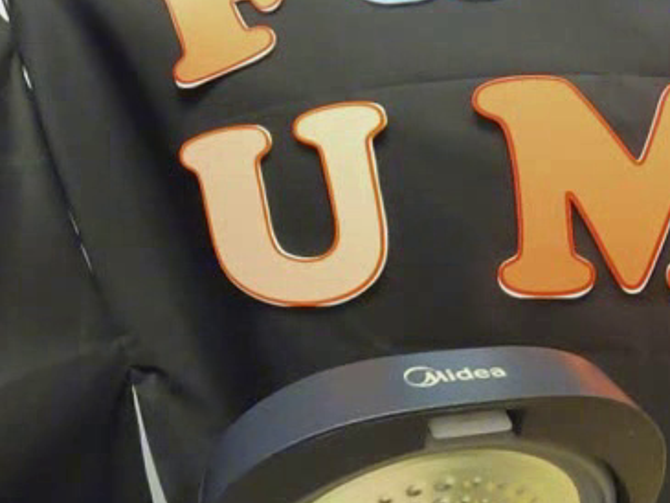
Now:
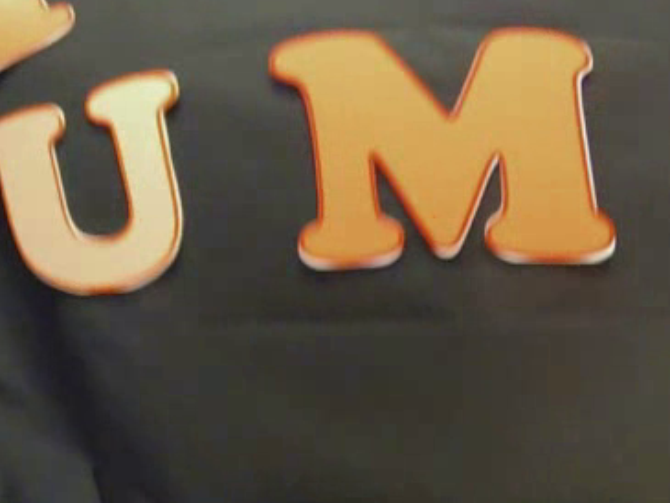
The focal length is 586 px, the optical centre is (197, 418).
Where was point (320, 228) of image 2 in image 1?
[518, 261]
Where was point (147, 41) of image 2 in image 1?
[347, 66]
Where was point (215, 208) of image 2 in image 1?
[415, 233]
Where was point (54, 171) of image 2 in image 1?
[259, 188]
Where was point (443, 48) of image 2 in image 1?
[628, 95]
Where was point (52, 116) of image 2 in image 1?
[259, 134]
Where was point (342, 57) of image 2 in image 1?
[540, 100]
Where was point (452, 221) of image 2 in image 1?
[638, 261]
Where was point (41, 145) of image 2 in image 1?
[247, 162]
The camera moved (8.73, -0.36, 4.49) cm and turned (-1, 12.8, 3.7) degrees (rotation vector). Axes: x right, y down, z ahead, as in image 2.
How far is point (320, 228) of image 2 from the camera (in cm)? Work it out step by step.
Match in image 1: (518, 261)
Lens distortion: too large to triangulate
Estimated depth ≈ 59.3 cm
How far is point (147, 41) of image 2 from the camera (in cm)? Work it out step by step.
Match in image 1: (347, 66)
Lens distortion: too large to triangulate
Estimated depth ≈ 56.7 cm
